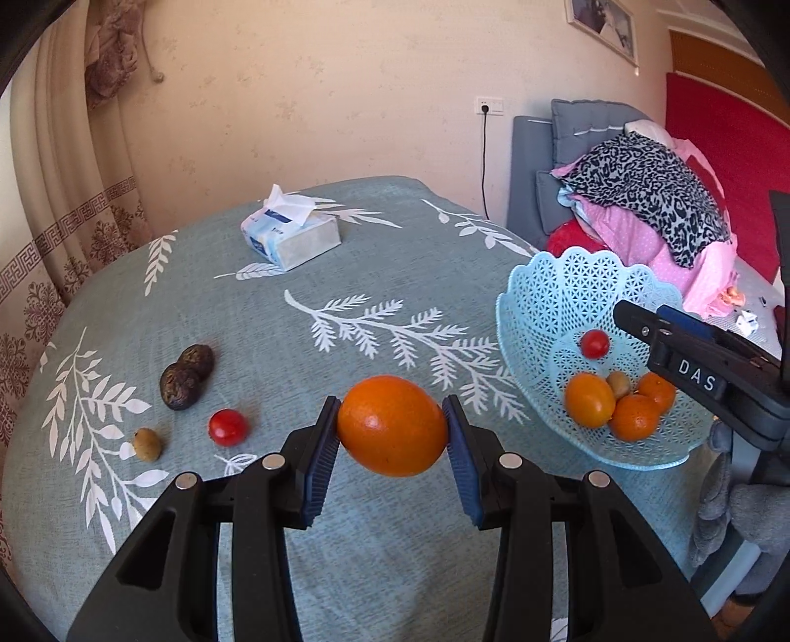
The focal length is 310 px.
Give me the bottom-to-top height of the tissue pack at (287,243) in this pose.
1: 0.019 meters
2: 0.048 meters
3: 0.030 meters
2
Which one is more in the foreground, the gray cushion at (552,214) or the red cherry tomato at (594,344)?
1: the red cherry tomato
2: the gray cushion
1
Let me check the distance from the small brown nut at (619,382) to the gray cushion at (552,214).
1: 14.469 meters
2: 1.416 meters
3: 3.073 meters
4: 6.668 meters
2
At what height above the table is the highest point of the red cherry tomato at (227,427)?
0.021 meters
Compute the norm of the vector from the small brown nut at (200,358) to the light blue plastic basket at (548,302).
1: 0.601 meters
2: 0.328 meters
2
